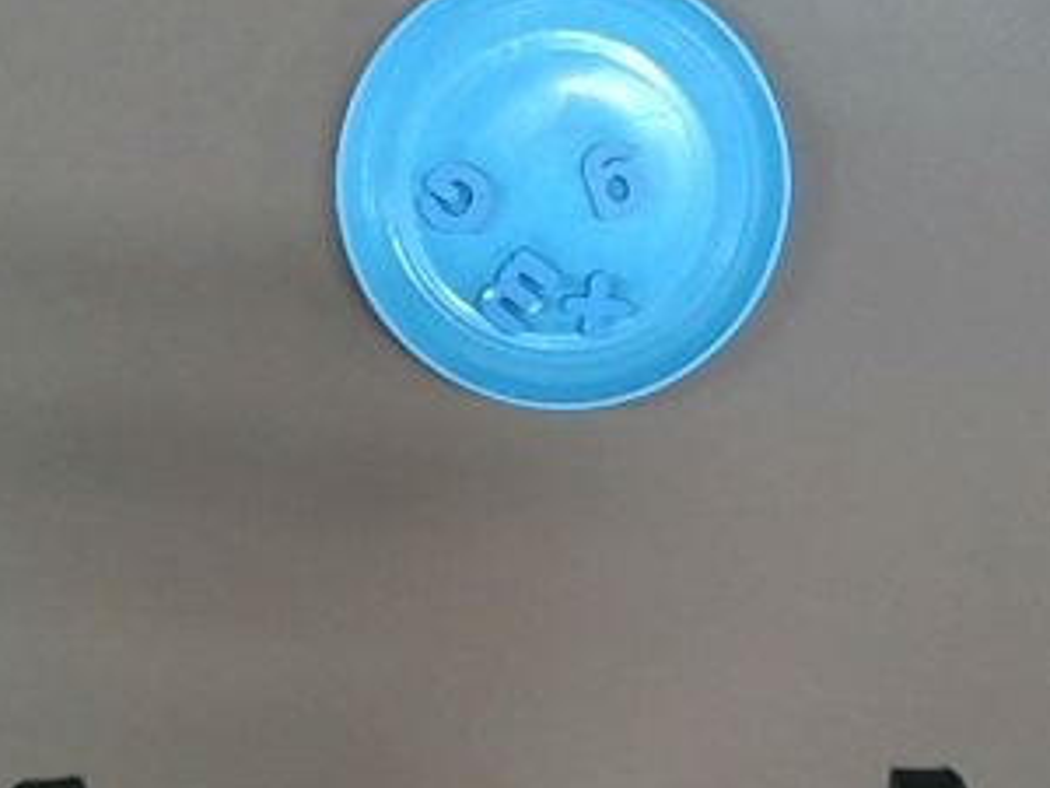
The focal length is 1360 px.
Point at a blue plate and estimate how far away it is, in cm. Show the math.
Pixel: (565, 141)
Opposite edges: (337, 182), (789, 182)
Size in pixels = 789 - 337 = 452 px
Actual size: about 19.7 cm
Depth = focal length * actual size / size in pixels = 1360 * 19.7 / 452 = 59.3 cm
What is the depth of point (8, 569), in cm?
64.4
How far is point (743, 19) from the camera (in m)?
0.600
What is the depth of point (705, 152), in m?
0.603
